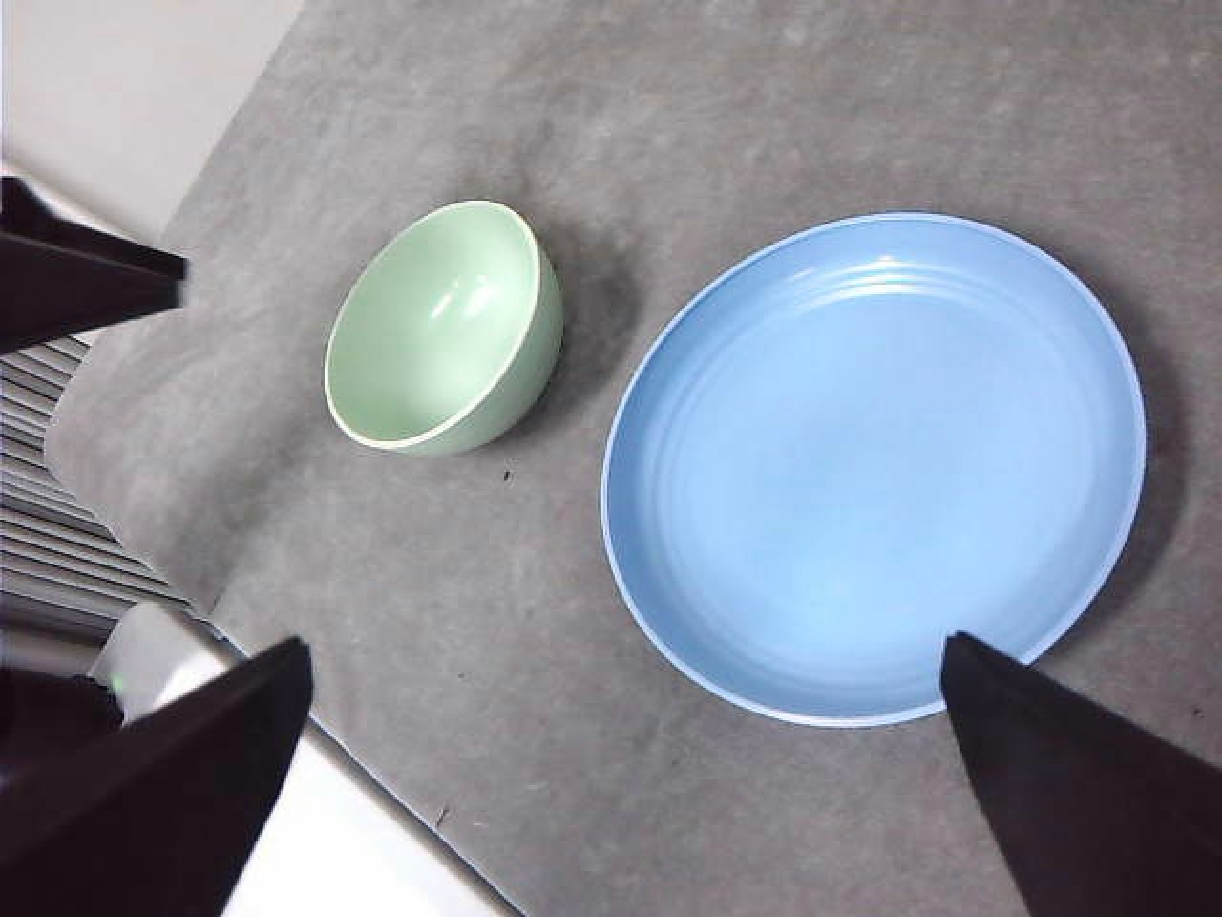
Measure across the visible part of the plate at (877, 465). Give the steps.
Physical size ≈ 19.7 cm
Edges: (623, 599), (1123, 338)
Apparent size = √((1123 - 623)² + (599 - 338)²) = 564 px
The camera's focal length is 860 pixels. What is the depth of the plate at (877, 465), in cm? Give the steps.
Depth = focal length × physical size / apparent size = 860 × 19.7 / 564 = 30.0 cm
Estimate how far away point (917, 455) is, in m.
0.324
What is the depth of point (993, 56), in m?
0.373
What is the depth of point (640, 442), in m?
0.369
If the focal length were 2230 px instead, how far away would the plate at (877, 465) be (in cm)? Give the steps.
Depth = focal length × physical size / apparent size = 2230 × 19.7 / 564 = 77.9 cm
